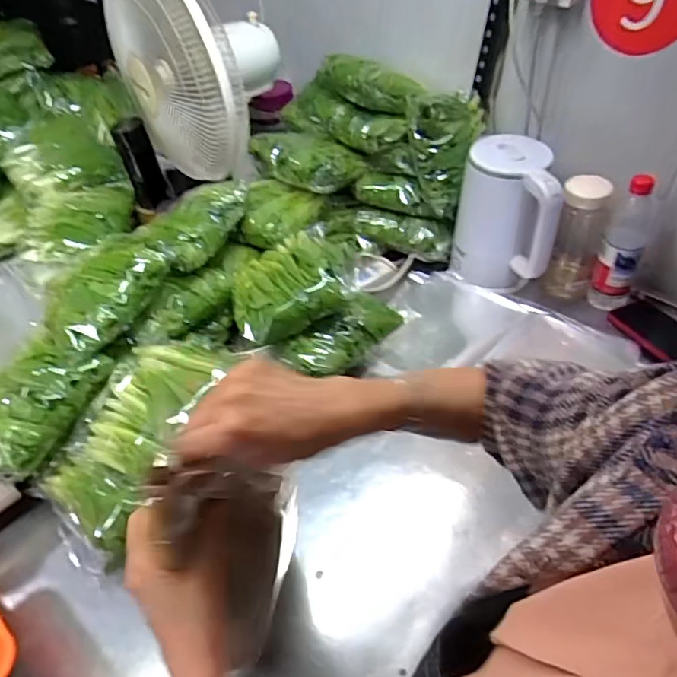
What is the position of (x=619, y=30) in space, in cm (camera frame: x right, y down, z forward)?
(39.2, -42.9, 76.7)

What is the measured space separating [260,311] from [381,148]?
0.383 meters

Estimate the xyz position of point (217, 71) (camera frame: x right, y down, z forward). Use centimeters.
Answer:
(-18.1, -39.9, 82.1)

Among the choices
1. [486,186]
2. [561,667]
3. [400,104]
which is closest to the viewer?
[561,667]

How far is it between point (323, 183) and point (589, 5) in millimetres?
456

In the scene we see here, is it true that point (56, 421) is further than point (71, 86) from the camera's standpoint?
No

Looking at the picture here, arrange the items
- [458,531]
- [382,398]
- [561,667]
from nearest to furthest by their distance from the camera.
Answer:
[561,667] < [382,398] < [458,531]

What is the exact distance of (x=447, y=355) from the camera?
879 millimetres

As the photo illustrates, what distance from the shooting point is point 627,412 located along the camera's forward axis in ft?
1.019

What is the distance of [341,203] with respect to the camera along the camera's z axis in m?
1.030

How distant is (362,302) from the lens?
0.846m

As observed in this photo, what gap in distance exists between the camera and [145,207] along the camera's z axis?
3.771 feet

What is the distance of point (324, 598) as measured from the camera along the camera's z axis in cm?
62.4

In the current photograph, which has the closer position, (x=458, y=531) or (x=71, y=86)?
(x=458, y=531)

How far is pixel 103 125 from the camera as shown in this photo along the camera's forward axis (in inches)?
48.02

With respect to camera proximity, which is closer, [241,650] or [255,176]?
[241,650]

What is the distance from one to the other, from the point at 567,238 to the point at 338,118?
1.482 ft

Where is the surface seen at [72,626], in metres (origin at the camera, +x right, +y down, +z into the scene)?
(-0.299, 0.324, 0.619)

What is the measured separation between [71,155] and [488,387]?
1.012m

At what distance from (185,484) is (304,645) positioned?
341 mm

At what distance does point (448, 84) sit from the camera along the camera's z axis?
146.0 cm

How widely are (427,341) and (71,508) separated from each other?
0.562 meters

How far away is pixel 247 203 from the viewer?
0.941 meters
